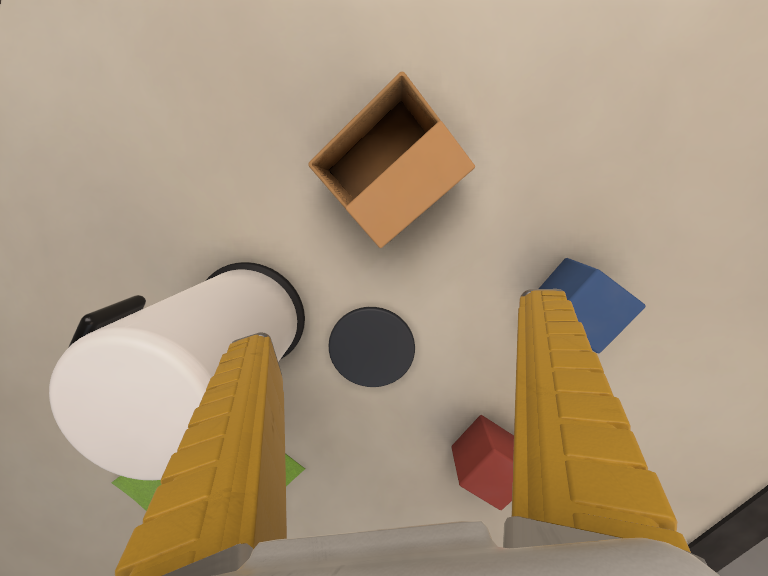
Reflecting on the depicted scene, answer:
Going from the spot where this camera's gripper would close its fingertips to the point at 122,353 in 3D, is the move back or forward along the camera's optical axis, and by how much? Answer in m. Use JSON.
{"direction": "forward", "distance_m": 0.025}

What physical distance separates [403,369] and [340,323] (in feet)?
0.297

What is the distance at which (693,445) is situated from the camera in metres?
0.400

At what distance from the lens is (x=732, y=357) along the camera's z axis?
36.8 centimetres

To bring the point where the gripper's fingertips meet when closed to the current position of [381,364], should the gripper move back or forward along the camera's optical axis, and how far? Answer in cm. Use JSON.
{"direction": "forward", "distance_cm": 21.4}

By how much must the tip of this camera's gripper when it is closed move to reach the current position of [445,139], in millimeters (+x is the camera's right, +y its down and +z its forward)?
(42, -138, 86)

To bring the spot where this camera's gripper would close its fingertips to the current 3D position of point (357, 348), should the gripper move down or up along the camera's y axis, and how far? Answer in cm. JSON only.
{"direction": "down", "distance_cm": 4.4}

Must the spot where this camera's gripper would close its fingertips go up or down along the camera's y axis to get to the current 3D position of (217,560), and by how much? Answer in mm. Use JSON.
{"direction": "down", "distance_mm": 20}

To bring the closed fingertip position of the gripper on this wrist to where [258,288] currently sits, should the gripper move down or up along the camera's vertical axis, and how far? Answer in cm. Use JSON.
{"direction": "up", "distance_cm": 2.4}

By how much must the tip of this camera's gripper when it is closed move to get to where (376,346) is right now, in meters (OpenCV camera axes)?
(-0.014, 0.042, 0.208)

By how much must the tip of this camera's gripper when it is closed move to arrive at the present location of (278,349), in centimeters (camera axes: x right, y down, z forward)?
(-10.4, 3.3, 14.1)

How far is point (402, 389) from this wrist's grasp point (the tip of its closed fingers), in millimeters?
249

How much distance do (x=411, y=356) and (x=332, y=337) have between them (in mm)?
93

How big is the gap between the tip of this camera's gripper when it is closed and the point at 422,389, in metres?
0.251

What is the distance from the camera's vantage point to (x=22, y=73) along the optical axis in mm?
318

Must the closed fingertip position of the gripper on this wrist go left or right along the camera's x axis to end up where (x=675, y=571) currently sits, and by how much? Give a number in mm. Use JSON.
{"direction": "right", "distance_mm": 26}

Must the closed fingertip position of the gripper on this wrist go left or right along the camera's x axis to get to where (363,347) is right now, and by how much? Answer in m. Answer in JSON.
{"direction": "left", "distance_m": 0.029}

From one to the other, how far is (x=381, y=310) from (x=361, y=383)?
94mm

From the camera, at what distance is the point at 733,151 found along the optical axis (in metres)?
0.311

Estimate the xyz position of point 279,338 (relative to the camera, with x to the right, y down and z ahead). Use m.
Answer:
(-0.098, 0.047, 0.308)
